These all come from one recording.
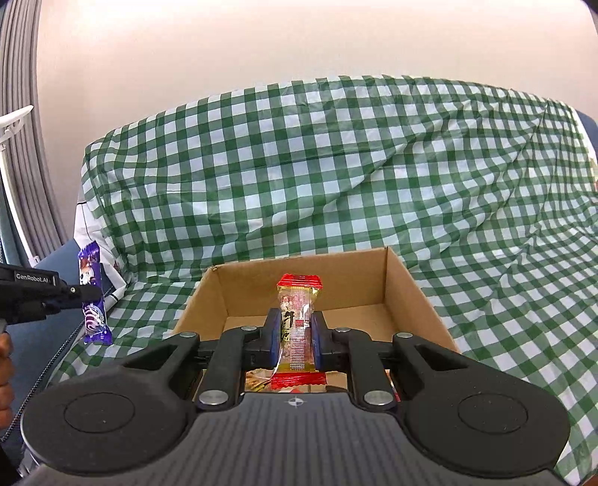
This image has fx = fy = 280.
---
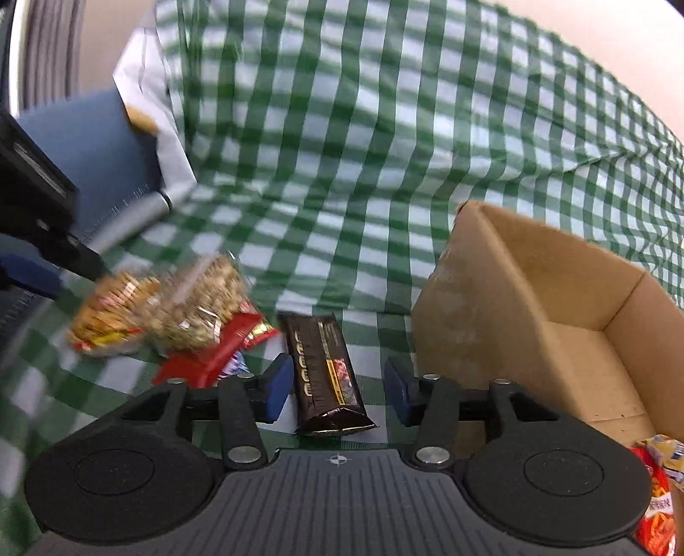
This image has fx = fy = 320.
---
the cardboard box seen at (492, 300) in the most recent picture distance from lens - 16.5 cm.
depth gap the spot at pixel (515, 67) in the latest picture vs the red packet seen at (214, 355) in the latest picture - 18.6 cm.
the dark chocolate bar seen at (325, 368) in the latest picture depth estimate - 22.9 cm.
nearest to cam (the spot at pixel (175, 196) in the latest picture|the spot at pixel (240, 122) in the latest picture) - The spot at pixel (175, 196) in the latest picture.
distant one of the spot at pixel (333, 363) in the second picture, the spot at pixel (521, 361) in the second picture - The spot at pixel (333, 363) in the second picture.
